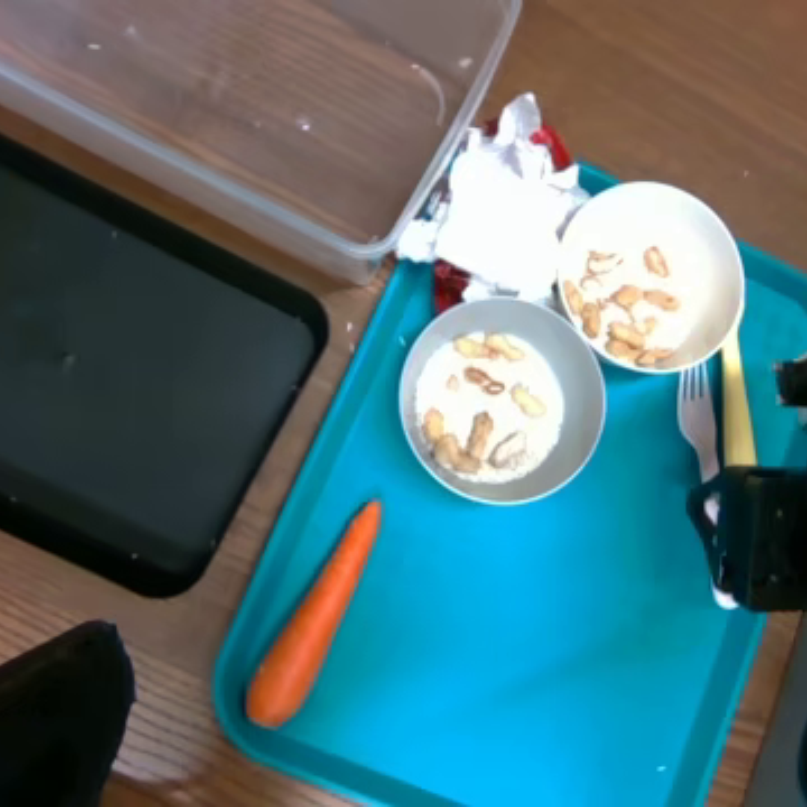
The forward offset of the black tray at (x=30, y=350) from the gripper's fingertips along the gripper's axis is 0.32 meters.
The gripper's remaining advance to be level with the orange carrot at (x=288, y=671) is 0.22 meters.
Aligning the fingers with the orange carrot at (x=288, y=671), as seen in the wrist camera, takes a vertical move of 0.23 meters down.
